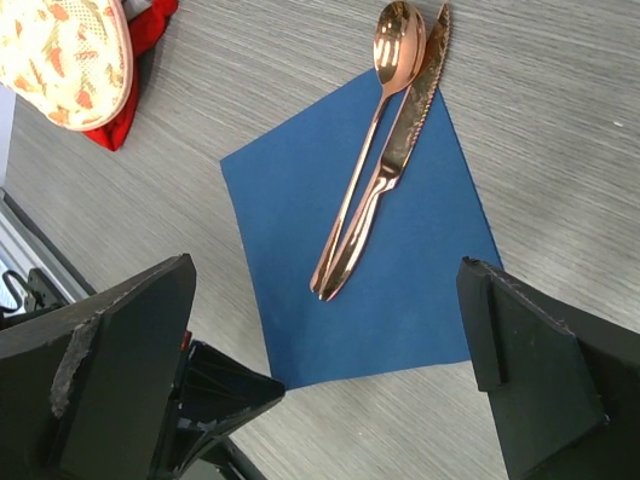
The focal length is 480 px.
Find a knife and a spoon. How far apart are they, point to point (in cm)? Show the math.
Knife: pixel (403, 134), depth ≈ 30.7 cm
Spoon: pixel (401, 38), depth ≈ 27.9 cm
Offset in the image plane ≈ 5.3 cm
Depth offset = 30.7 - 27.9 = 2.8 cm
Total distance = √(offset in the image plane² + depth offset²) = √(5.3² + 2.8²) = 6.0 cm
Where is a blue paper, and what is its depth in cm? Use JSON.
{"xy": [393, 321], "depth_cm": 32.5}
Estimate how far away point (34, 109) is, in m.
0.615
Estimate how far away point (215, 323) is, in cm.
43.4
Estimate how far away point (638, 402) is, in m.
0.064
